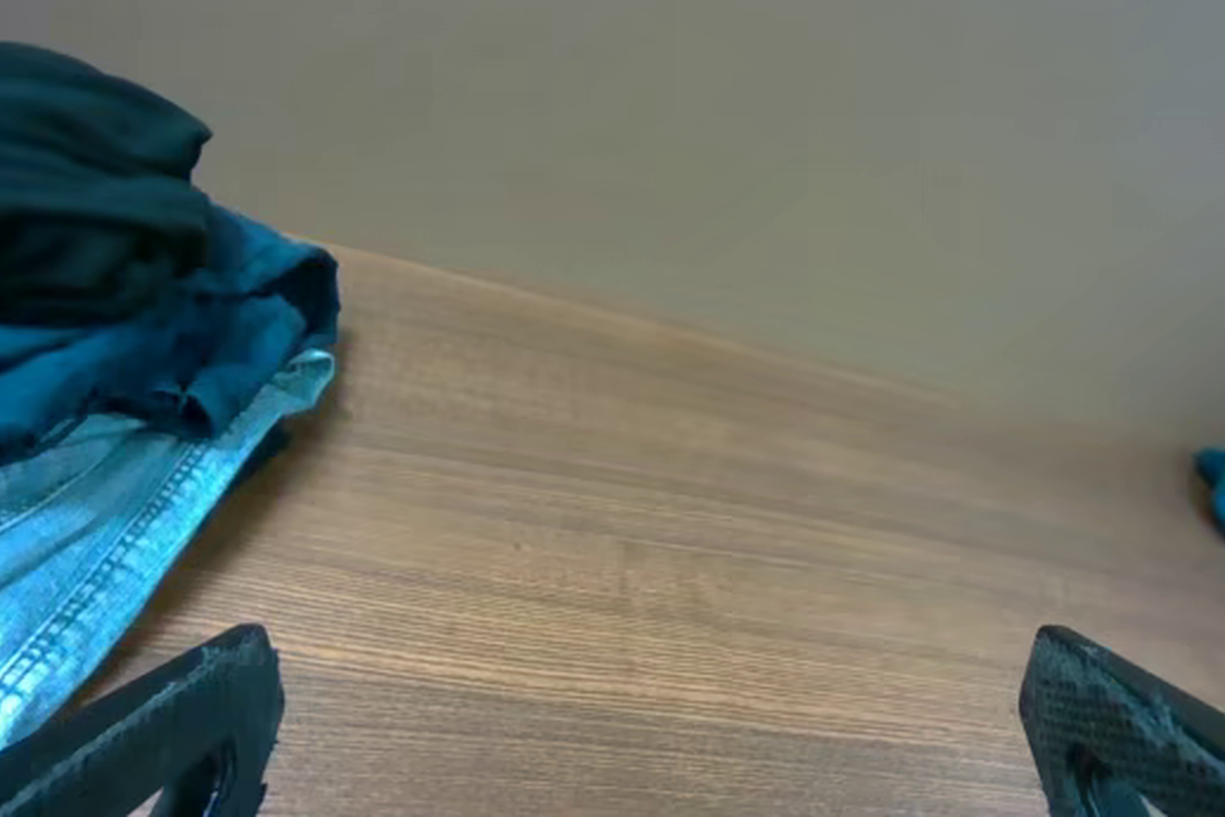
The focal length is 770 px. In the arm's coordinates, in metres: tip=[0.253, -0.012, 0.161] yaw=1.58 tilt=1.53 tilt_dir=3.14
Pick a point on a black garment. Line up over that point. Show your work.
Black garment: pixel (53, 211)
Going straight down, the gripper lands: below the picture
Offset right in the picture ≈ -0.190 m
Offset up in the picture ≈ 0.180 m
Picture right, in the arm's axes = (cos(yaw), sin(yaw)) = (cos(1.58), sin(1.58)) = (-0.009, 1.000)
Picture up, in the arm's axes = (-sin(yaw), cos(yaw)) = (-1.000, -0.009)
Move = offset right × picture right + offset up × picture up = -0.190 × (-0.009, 1.000) + 0.180 × (-1.000, -0.009) = (-0.178, -0.192) m
Goal = tip + move = (0.253, -0.012) + (-0.178, -0.192) = (0.075, -0.204) m
Distance to move = √((-0.178)² + (-0.192)²) = 0.262 m
Lined up before the move (within 0.02 m)? 0.262 ≥ 0.02, so no
